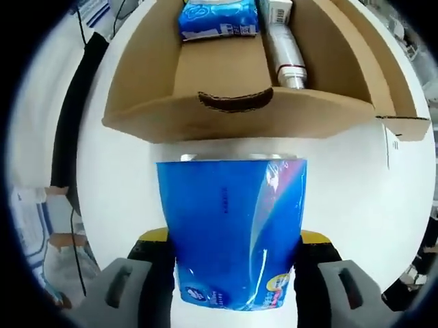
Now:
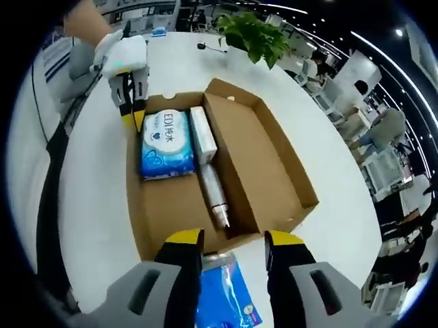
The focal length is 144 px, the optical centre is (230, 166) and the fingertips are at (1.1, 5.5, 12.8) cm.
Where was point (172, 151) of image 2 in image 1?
[226, 2]
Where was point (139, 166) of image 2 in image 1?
[177, 19]
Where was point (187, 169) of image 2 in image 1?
[247, 22]
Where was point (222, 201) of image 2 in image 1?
[296, 63]
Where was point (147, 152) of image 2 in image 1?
[191, 7]
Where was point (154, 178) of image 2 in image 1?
[197, 37]
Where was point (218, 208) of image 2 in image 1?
[288, 70]
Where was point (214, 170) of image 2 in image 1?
[288, 29]
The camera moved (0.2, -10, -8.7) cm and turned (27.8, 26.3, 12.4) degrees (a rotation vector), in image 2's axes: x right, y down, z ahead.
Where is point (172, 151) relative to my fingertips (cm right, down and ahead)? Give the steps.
In image 1: (226, 2)
Lens distortion: too large to triangulate
Depth ≈ 21.8 cm
Right of the camera ≈ -9.3 cm
Down from the camera ≈ -2.5 cm
From the fingertips = (right, down, depth) - fingertips = (-9.3, -2.5, 21.8) - (1.1, 5.5, 12.8) = (-10.4, -8.0, 9.0) cm
Between the fingers? no
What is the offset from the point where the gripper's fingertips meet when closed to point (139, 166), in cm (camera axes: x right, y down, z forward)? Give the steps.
In image 1: (177, 19)
Lens distortion: too large to triangulate
Depth ≈ 22.2 cm
Right of the camera ≈ -16.2 cm
Down from the camera ≈ -0.1 cm
From the fingertips = (right, down, depth) - fingertips = (-16.2, -0.1, 22.2) - (1.1, 5.5, 12.8) = (-17.3, -5.6, 9.4) cm
Between the fingers? no
